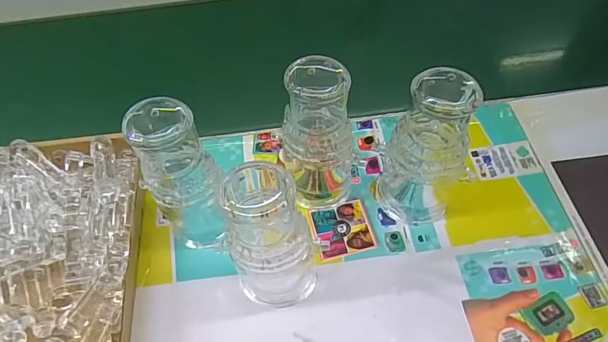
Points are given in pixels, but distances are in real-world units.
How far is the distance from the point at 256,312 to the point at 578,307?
0.311 metres

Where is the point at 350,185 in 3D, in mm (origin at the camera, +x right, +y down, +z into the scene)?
(53, 16, 481)

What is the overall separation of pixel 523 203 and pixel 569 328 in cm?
13.4

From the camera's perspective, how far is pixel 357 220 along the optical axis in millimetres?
465

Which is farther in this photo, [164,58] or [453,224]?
[164,58]

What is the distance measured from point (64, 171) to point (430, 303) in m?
0.413

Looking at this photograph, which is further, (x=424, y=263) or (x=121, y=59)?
(x=121, y=59)

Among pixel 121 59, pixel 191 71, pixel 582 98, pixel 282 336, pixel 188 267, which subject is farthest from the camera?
pixel 191 71

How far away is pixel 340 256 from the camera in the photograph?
44.4cm

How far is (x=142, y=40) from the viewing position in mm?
904

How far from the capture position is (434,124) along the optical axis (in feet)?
1.296

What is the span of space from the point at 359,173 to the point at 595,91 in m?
0.327

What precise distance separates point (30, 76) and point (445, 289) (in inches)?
31.86

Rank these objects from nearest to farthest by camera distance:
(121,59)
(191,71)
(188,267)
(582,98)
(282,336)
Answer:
1. (282,336)
2. (188,267)
3. (582,98)
4. (121,59)
5. (191,71)

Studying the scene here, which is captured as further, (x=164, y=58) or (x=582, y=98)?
(x=164, y=58)

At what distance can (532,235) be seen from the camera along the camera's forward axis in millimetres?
449

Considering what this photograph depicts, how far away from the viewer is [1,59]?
74.5cm

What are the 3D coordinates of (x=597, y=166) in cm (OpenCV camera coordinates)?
(35.1, -0.5, 50.2)

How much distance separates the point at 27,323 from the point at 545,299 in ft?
1.634

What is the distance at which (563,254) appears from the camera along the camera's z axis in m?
0.431

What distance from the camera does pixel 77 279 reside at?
40.1 centimetres

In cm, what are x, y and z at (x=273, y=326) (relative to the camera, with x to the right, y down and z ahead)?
(-3.0, 15.1, 40.8)

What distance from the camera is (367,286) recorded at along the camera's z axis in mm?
423
